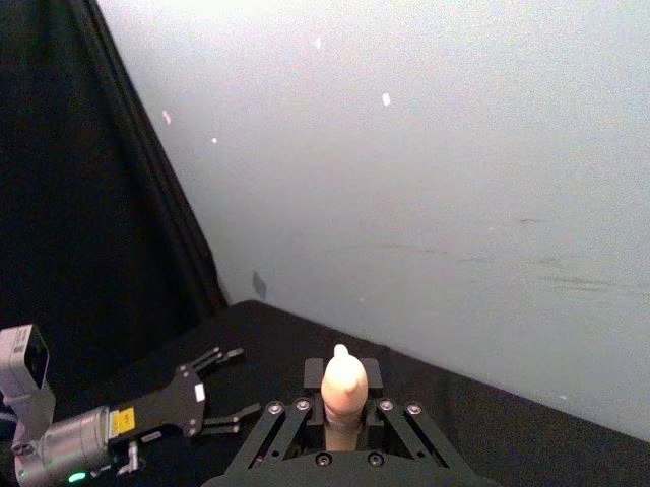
Input: How far is the surface at (249,218) from where the picture was taken?
1. 0.467 metres
2. 0.275 metres
3. 1.353 metres
4. 0.795 metres
Output: 4. 0.795 metres
Input: What's the distance from my viewpoint to the surface at (466,248)?
1. 0.267 metres
2. 0.438 metres
Output: 2. 0.438 metres
Input: What distance separates the surface at (453,166) from the camera?
1. 0.698 metres
2. 0.407 metres
Output: 2. 0.407 metres
Input: Camera-to-surface at (242,205) range?
1. 0.793 metres
2. 0.147 metres
3. 0.453 metres
4. 0.258 metres
Output: 1. 0.793 metres
Input: Checking: how far is the surface at (610,297) from my camera right now?
1. 0.193 metres
2. 0.346 metres
Output: 2. 0.346 metres
